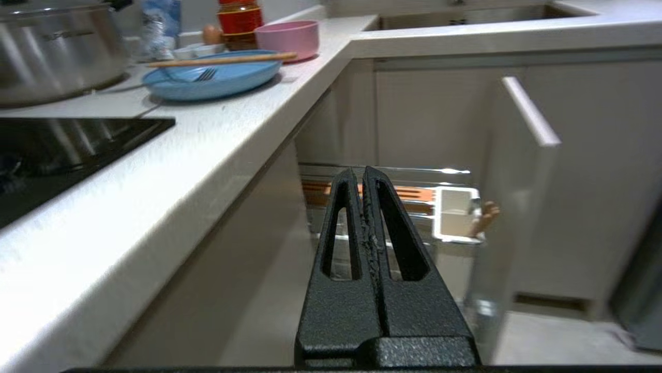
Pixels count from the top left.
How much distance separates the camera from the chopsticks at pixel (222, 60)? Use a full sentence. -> From the lens, the chopsticks at pixel (222, 60) is about 488 millimeters away.
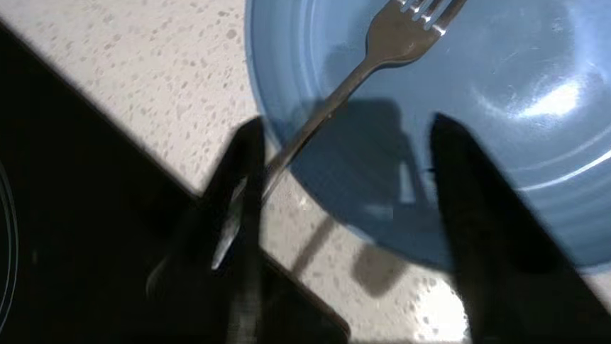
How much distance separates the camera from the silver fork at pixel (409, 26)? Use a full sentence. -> From the lens, the silver fork at pixel (409, 26) is about 186 millimeters away.
